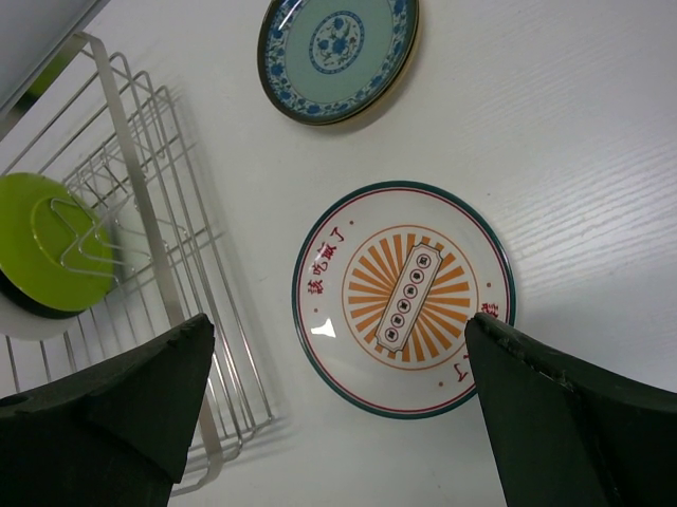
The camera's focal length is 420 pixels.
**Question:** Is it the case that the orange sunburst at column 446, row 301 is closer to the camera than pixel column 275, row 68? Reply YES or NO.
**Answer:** YES

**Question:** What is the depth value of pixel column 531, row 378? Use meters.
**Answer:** 0.096 meters

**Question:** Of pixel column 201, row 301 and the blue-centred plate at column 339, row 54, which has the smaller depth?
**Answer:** The blue-centred plate at column 339, row 54

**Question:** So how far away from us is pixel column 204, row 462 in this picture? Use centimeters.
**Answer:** 42.4 centimeters

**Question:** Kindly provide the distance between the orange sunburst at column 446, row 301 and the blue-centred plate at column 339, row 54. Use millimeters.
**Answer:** 223 millimeters

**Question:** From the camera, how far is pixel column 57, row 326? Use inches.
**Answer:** 17.0 inches

